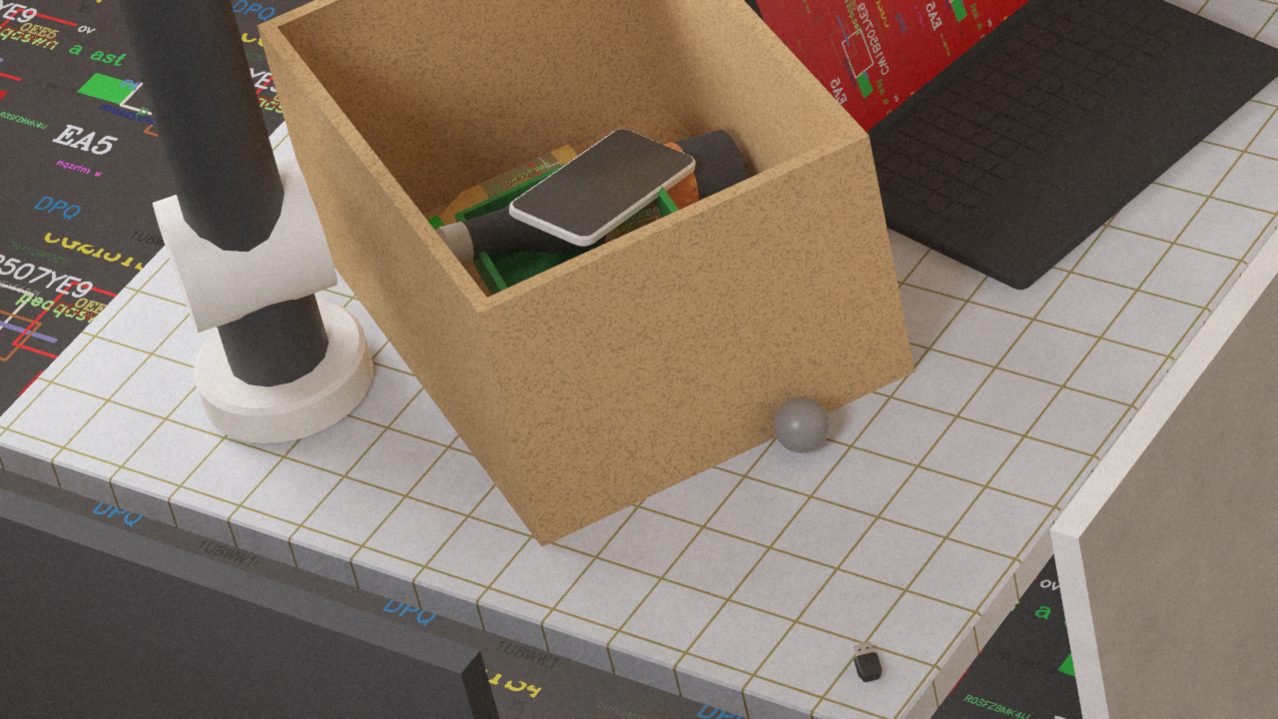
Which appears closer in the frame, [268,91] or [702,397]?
[702,397]

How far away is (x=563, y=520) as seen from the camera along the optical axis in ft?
11.398

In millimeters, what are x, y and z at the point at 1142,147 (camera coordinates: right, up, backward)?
(373, 157, -3668)

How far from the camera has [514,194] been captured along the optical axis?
11.941ft

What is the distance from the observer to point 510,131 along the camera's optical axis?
12.373ft

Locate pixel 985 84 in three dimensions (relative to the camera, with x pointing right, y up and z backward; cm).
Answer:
(26.3, 20.8, -375.6)

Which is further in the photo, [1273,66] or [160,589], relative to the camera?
[1273,66]

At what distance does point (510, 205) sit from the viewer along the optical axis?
3543 mm

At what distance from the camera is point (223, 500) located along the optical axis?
357.7 centimetres

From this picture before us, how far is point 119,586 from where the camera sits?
2.942 m

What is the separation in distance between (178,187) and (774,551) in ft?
1.617

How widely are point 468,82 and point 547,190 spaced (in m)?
0.198

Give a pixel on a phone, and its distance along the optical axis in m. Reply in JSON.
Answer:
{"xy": [602, 187], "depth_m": 3.571}

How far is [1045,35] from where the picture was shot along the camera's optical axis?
3.787 meters

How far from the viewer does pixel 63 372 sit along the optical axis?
3.719 m

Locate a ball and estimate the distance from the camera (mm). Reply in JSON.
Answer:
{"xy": [801, 424], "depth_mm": 3475}

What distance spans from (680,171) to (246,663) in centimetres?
79.4

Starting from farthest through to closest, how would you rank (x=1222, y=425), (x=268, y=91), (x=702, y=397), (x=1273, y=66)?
(x=268, y=91) → (x=1273, y=66) → (x=702, y=397) → (x=1222, y=425)

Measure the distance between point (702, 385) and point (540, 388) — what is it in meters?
0.129
